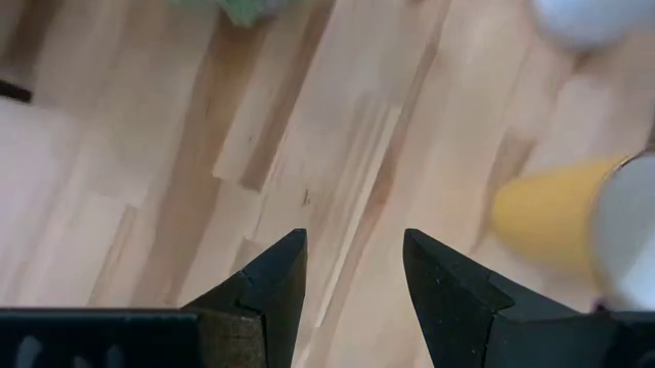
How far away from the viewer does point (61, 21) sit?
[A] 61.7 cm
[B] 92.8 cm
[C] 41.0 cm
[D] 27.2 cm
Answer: D
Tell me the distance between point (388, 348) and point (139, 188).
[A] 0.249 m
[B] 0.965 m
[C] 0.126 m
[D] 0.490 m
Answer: A
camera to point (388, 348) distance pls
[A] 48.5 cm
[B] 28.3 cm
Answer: B
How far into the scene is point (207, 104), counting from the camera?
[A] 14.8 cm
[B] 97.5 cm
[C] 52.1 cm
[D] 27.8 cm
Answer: D
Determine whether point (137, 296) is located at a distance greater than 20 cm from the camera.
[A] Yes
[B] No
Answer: A
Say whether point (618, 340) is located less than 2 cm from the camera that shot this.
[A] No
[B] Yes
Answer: A
